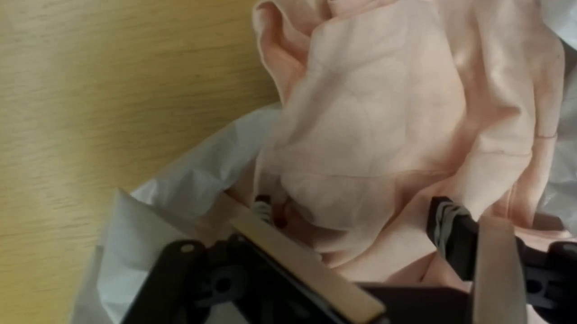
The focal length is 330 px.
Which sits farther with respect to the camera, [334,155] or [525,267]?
[334,155]

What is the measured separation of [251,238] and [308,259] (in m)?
0.026

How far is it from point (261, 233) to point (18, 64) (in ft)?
0.561

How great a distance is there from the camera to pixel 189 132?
18.9 centimetres

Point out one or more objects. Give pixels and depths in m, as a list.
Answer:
- shirt [383,99]: 0.151 m

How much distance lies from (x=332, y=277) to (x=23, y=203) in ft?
0.699

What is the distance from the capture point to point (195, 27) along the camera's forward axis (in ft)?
0.565

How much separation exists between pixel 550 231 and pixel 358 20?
0.459 feet

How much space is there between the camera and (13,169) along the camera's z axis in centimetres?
19.9

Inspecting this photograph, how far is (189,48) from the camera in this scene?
0.575 ft

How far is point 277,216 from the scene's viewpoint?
17.0 cm

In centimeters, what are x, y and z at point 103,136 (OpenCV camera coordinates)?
(-10.8, -1.6, 19.1)

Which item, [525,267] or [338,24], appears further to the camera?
[338,24]

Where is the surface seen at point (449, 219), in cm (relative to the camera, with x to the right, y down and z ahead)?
(7.1, 2.5, 14.6)

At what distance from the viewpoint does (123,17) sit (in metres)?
0.172

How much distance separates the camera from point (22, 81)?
0.183m

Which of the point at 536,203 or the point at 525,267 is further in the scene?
the point at 536,203

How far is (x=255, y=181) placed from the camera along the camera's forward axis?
0.164m
